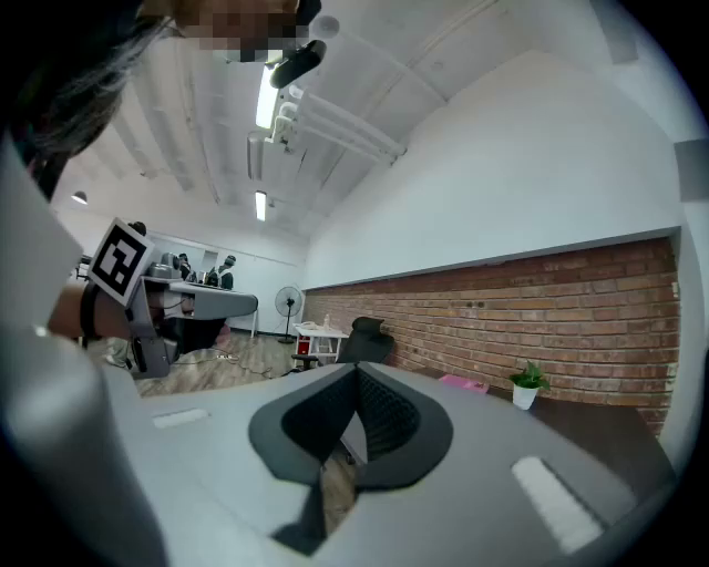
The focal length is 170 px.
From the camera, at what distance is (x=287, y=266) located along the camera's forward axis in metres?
4.334

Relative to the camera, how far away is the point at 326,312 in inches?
112.52

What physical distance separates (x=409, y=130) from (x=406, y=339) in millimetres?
2056

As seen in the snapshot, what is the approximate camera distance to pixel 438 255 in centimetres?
97.5

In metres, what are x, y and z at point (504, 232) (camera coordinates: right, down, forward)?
(0.701, -0.233, 0.631)

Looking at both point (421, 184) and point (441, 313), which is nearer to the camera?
point (441, 313)

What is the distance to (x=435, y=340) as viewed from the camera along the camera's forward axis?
1.011 metres

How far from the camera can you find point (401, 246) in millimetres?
1294

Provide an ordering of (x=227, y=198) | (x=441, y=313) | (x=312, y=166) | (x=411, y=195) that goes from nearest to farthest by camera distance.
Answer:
(x=441, y=313), (x=411, y=195), (x=312, y=166), (x=227, y=198)

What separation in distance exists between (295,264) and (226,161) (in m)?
2.898

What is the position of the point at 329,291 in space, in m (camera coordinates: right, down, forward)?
(-0.505, 0.197, 2.913)

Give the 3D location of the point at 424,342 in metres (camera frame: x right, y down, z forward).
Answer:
(0.465, 0.434, 1.081)

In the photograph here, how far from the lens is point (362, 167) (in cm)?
215.2

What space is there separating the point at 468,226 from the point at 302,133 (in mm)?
2245

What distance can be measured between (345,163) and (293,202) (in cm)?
158.9

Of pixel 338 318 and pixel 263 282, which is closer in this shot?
pixel 338 318

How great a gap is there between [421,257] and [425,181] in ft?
2.084

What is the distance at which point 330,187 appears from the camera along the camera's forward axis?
105.62 inches

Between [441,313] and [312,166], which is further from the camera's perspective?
[312,166]

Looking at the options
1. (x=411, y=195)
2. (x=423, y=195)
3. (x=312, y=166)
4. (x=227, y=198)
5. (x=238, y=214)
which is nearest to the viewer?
(x=423, y=195)

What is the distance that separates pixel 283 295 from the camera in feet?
13.589

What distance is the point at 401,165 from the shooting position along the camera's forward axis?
1.472 metres

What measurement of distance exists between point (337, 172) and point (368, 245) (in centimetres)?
147.5
